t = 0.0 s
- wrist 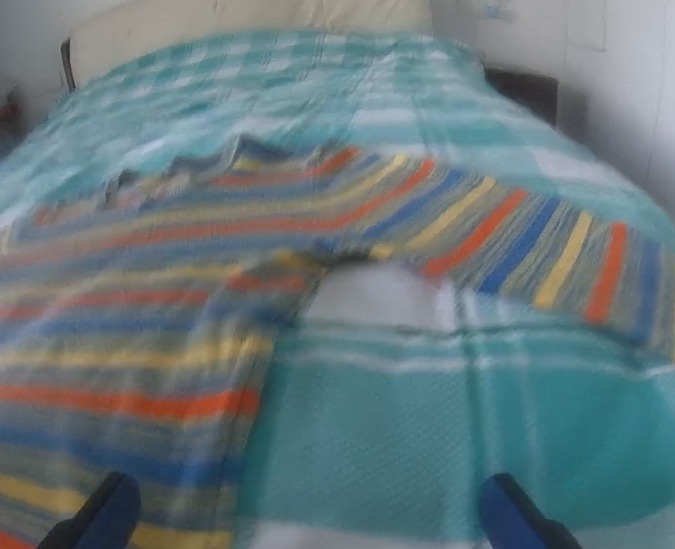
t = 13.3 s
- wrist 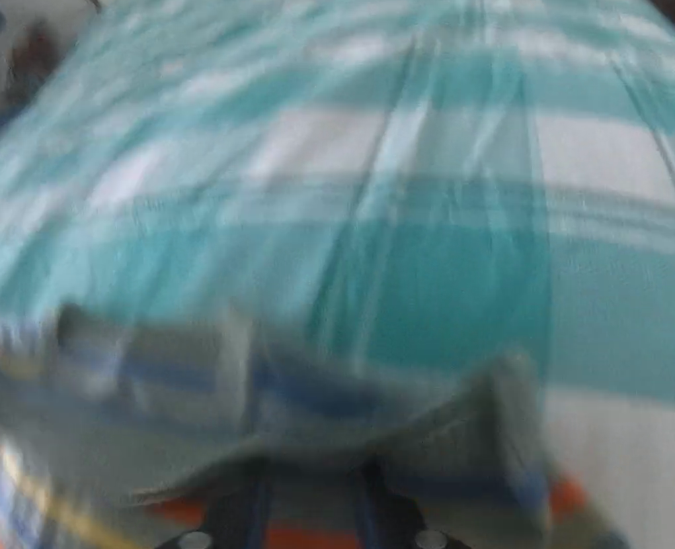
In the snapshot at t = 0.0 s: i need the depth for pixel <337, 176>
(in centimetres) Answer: About 32.7 cm.
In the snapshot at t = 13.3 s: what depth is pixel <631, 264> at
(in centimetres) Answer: Somewhere near 13.7 cm.
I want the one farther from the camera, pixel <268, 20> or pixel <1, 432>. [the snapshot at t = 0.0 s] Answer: Pixel <268, 20> is further away.
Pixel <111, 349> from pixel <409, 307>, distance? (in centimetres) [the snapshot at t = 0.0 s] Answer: They're about 15.7 cm apart.
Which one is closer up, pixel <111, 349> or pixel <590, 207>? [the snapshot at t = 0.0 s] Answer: Pixel <111, 349> is nearer the lens.
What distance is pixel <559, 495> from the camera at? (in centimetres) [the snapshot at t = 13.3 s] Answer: 9.6 cm.
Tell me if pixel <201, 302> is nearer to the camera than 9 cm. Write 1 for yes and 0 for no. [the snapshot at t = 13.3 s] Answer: 0
